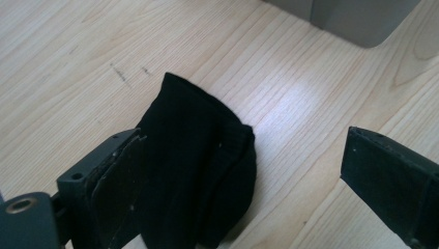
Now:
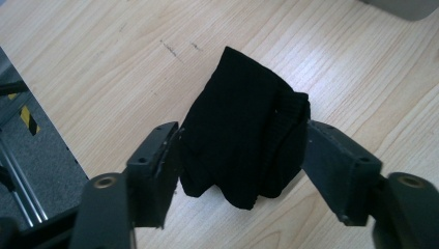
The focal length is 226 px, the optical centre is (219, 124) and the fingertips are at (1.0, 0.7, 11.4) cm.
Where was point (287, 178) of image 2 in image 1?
[225, 228]
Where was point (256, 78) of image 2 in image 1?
[196, 106]
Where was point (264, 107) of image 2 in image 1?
[206, 141]
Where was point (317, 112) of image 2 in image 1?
[269, 145]
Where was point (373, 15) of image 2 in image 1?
[328, 40]
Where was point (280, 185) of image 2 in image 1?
[217, 235]
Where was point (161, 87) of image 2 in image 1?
[105, 115]
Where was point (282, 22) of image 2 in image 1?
[236, 46]
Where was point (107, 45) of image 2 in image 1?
[55, 67]
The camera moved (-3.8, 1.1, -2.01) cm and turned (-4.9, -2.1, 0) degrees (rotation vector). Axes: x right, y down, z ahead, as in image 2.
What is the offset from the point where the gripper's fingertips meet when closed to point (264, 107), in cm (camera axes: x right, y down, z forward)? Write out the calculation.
Match in image 1: (206, 141)
Lens distortion: small
With the camera's turn undone = (206, 141) rotated by (4.9, 2.1, 0) degrees = (214, 122)
Parallax in x = 214 - 264 = -50 px
Pixels from centre = 214 - 219 = -5 px
Depth = (focal length * move right - pixels from centre * move ahead) / parallax = (226 * (-3.8) - (-5) * (-2.01)) / (-50) = (-858.8 - 10.05) / (-50) = -868.85 / (-50) = 17.4 cm
Right of the camera = (x - centre x) * depth / focal length = (264 - 219) * 17.4 / 226 = 3.5 cm
Down from the camera = (y - centre y) * depth / focal length = (107 - 124) * 17.4 / 226 = -1.3 cm
Offset = (right, down, depth) - fingertips = (3.5, -1.3, 17.4) - (1.0, 0.7, 11.4) = (2.5, -2.0, 6.0) cm
Would closing now pinch that exact spot? no
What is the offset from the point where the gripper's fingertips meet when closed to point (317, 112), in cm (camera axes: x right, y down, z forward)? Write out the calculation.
Match in image 1: (269, 145)
Lens distortion: small
With the camera's turn undone = (269, 145) rotated by (4.9, 2.1, 0) degrees = (278, 126)
Parallax in x = 278 - 317 = -39 px
Pixels from centre = 278 - 219 = 59 px
Depth = (focal length * move right - pixels from centre * move ahead) / parallax = (226 * (-3.8) - 59 * (-2.01)) / (-39) = (-858.8 - (-118.59)) / (-39) = -740.21 / (-39) = 19.0 cm
Right of the camera = (x - centre x) * depth / focal length = (317 - 219) * 19.0 / 226 = 8.2 cm
Down from the camera = (y - centre y) * depth / focal length = (112 - 124) * 19.0 / 226 = -1.0 cm
Offset = (right, down, depth) - fingertips = (8.2, -1.0, 19.0) - (1.0, 0.7, 11.4) = (7.2, -1.7, 7.6) cm
Would closing now pinch that exact spot? no
